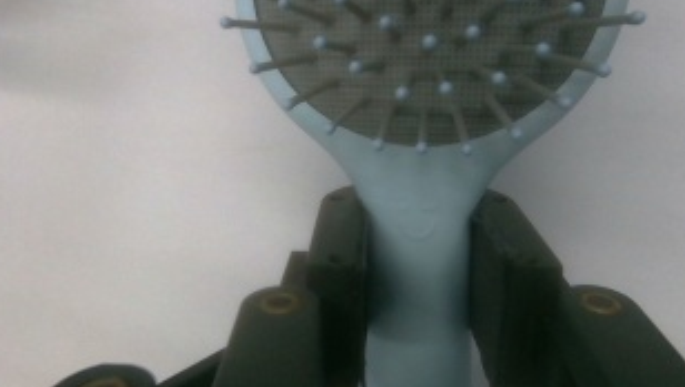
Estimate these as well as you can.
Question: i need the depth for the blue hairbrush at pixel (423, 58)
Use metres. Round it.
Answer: 0.08

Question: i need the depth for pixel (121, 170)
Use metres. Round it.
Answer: 0.17

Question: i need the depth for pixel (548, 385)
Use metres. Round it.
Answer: 0.07

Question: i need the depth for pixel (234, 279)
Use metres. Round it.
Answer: 0.15

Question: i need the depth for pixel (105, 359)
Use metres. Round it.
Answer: 0.16

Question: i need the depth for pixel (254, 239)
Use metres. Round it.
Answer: 0.15

